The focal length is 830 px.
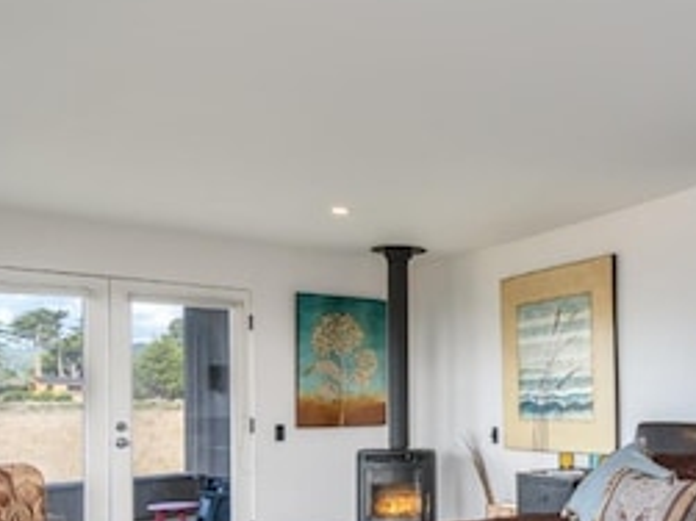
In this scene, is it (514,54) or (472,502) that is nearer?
(514,54)

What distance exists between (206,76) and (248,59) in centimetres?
25

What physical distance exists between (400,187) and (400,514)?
261cm

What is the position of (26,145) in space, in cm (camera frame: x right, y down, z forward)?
(-140, -49, 438)

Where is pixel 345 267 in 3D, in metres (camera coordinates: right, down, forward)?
(0.01, 0.07, 6.76)

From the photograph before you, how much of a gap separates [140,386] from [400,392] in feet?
5.77

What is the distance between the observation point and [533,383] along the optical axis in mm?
5480

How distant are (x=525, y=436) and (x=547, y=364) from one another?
1.84 feet

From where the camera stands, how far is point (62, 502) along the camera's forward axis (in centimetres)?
579

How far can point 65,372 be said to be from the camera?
19.3 ft

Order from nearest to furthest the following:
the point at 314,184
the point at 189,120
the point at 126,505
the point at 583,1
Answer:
the point at 583,1 → the point at 189,120 → the point at 314,184 → the point at 126,505

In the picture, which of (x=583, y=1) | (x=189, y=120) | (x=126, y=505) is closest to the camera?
(x=583, y=1)

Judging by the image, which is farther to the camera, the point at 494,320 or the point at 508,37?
the point at 494,320

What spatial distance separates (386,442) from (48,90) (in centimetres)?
396

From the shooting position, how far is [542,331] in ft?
17.9

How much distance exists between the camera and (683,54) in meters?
2.78

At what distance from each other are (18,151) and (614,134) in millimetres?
2787

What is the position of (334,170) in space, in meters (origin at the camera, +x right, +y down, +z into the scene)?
(-0.04, -0.44, 4.42)

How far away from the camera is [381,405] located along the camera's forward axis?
673cm

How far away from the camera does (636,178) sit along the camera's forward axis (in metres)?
4.21

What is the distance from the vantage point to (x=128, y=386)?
5.99m

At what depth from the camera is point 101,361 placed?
5965 millimetres
